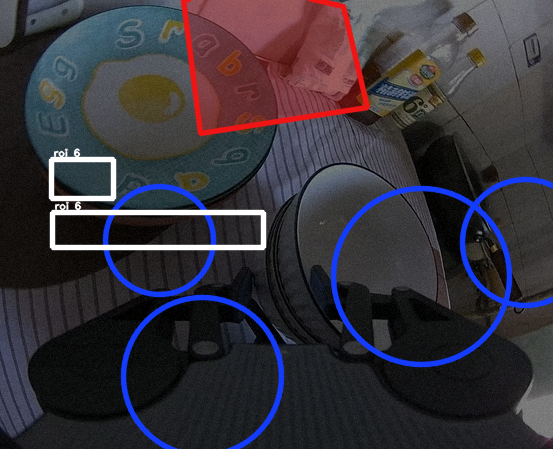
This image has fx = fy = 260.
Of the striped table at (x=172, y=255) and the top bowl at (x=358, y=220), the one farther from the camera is the top bowl.
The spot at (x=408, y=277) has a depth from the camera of 0.168m.
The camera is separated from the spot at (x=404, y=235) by 0.177m.
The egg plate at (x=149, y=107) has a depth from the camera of 0.151m.
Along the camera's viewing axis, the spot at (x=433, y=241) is 0.406m out.
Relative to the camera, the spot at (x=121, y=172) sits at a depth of 0.126m.
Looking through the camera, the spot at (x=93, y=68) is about 0.127m away.
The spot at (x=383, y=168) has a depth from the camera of 0.385m.
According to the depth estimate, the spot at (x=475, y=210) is 0.396m from the camera.
